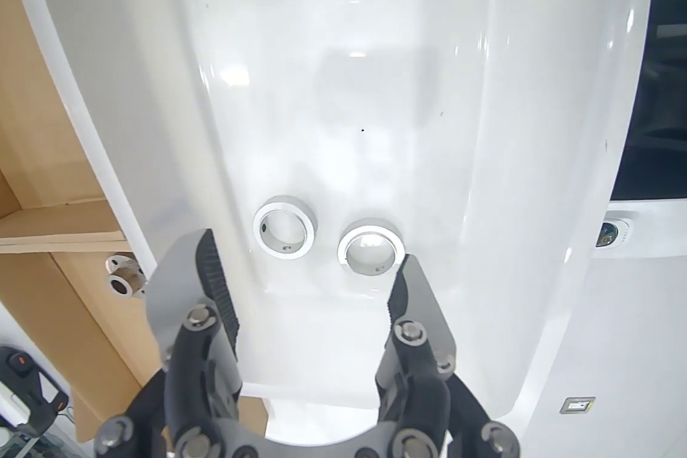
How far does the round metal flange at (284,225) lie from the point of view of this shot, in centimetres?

The round metal flange at (284,225) sits about 23.0 centimetres away.

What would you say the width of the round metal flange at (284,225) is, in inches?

Just about 1.9 inches.

